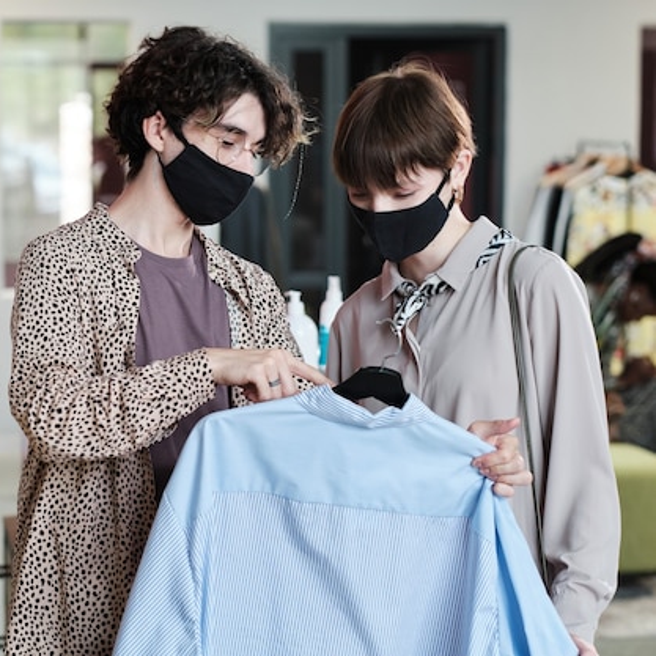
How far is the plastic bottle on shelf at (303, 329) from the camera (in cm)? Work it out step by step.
Edges: (286, 293), (319, 366)
Real size ≈ 19.5 cm
Apparent size = √((319 - 286)² + (366 - 293)²) = 80 px
Focal length ≈ 1310 px
Distance = focal length × real size / apparent size = 1310 × 19.5 / 80 = 319.3 cm
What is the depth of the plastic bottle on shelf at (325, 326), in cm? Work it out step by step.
Edges: (340, 278), (319, 363)
Real size ≈ 21.4 cm
Apparent size = √((340 - 319)² + (363 - 278)²) = 88 px
Distance = focal length × real size / apparent size = 1310 × 21.4 / 88 = 318.6 cm
